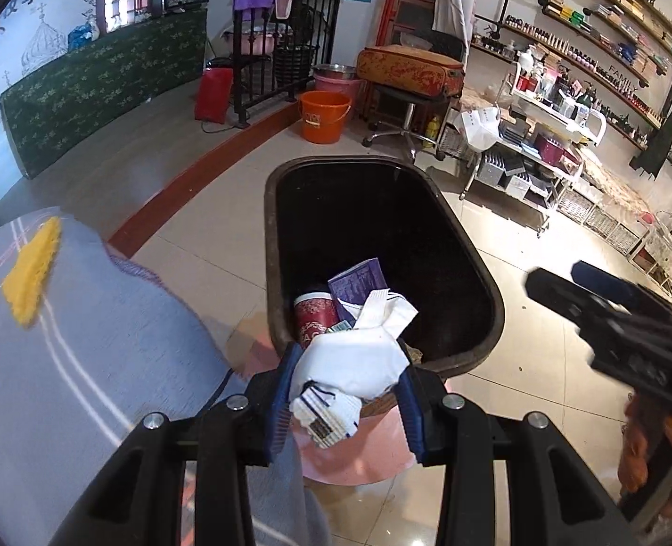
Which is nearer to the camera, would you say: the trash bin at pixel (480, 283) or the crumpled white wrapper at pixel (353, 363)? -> the crumpled white wrapper
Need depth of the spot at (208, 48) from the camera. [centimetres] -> ~186.9 cm
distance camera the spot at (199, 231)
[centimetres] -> ~104.4 cm
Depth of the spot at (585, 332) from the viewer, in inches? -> ~3.6 in
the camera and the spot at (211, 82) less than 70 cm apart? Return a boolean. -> false
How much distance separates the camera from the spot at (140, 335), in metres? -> ~0.141 m
